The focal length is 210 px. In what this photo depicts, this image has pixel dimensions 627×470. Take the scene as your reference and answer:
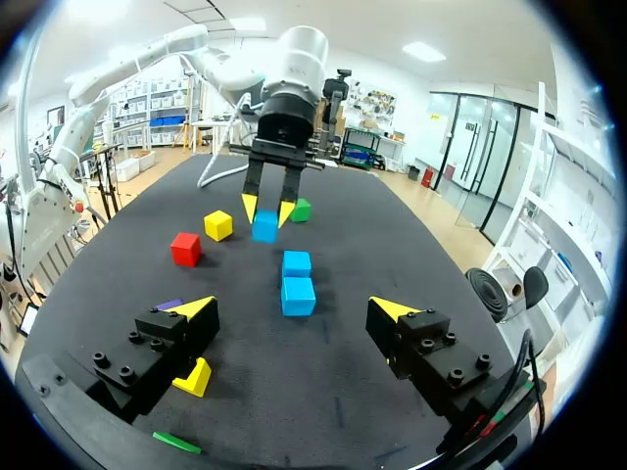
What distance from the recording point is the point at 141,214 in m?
0.305

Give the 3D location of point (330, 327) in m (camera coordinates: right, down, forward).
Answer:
(0.033, 0.105, 0.198)

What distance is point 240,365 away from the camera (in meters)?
0.147

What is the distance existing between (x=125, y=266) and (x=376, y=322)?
29.4cm

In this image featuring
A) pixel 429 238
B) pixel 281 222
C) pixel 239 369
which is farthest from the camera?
pixel 429 238

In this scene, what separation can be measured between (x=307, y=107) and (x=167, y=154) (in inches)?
162.71

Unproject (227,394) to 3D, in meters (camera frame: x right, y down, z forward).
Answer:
(-0.059, 0.137, 0.121)

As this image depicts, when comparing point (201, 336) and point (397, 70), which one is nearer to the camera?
point (201, 336)

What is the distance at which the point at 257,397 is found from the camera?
125 mm

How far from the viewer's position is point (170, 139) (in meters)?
3.668

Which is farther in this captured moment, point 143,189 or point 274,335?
point 143,189

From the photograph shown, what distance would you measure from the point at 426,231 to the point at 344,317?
0.338 metres

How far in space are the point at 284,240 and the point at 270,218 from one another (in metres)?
0.065

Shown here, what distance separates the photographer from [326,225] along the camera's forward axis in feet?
1.216

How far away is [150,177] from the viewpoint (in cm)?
224.2

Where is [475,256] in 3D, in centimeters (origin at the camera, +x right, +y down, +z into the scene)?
(212.4, 34.7, 181.1)

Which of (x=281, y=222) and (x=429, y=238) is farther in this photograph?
(x=429, y=238)

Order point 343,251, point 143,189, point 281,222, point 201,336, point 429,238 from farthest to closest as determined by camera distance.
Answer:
point 143,189, point 429,238, point 343,251, point 281,222, point 201,336

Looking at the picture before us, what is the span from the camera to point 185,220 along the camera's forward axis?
1.033 ft

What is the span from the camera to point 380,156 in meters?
4.109

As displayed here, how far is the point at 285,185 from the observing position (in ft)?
0.897

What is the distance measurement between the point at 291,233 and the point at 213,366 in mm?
234

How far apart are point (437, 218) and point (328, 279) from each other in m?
2.932
